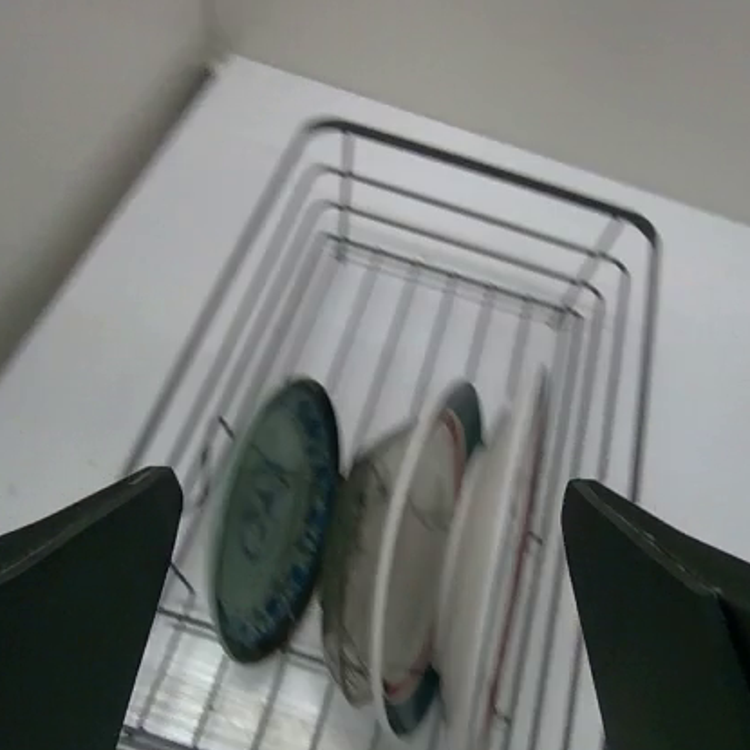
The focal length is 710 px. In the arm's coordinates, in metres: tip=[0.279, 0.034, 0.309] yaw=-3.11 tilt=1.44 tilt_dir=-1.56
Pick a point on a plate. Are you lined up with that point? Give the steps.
Plate: pixel (281, 481)
Going straight down, the gripper lands at: (300, 710)
Offset right in the image: about -0.022 m
Offset up in the image: about 0.102 m
Image right, in the arm's axes = (cos(yaw), sin(yaw)) = (cos(-3.11), sin(-3.11)) = (-1.000, -0.032)
Image up, in the arm's axes = (-sin(yaw), cos(yaw)) = (0.032, -1.000)
Move = offset right * image right + offset up * image up = -0.022 * (-1.000, -0.032) + 0.102 * (0.032, -1.000) = (0.025, -0.101) m
Goal = tip + move = (0.279, 0.034) + (0.025, -0.101) = (0.304, -0.067) m
Distance to move = sqrt(0.025^2 + (-0.101)^2) = 0.104 m
Lined up (within 0.02 m)? 0.104 >= 0.02, so no
